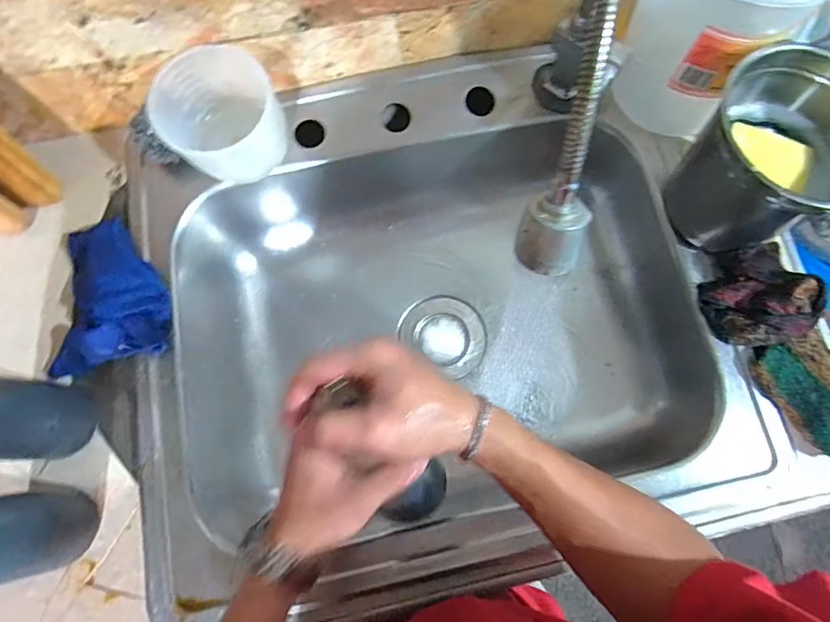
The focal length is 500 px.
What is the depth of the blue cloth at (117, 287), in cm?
52.5
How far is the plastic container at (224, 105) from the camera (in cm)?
55.2
